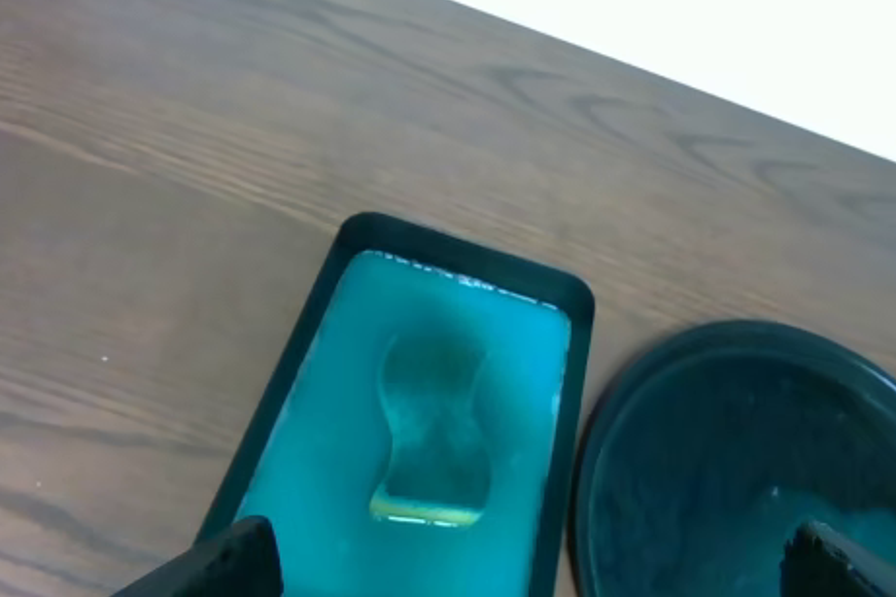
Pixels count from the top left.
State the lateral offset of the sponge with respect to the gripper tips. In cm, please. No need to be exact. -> left 6
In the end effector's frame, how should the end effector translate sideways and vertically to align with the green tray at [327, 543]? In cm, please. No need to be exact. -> left 12, then down 20
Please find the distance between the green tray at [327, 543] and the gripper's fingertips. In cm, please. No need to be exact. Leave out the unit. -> 31
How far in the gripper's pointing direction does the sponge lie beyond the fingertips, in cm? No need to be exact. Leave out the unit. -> 26
